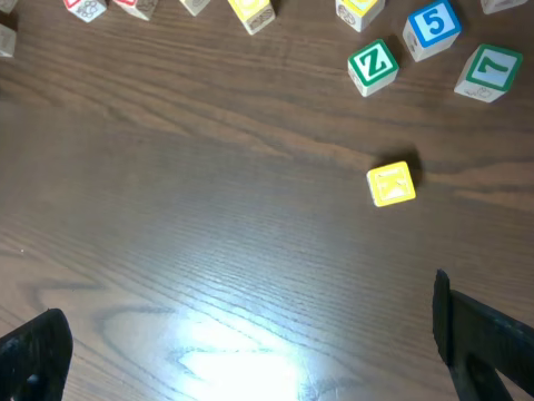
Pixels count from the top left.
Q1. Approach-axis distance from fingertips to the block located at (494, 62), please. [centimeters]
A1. 21.2

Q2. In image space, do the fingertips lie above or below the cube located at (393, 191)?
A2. Below.

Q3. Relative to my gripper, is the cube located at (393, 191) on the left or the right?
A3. right

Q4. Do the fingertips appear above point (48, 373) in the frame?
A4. Yes.

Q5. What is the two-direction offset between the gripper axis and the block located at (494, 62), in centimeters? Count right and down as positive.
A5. (18.5, -5.3)

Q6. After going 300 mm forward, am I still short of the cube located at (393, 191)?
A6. No.

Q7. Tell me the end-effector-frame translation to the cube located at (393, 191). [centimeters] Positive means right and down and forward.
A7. (11.8, 4.2, 19.2)

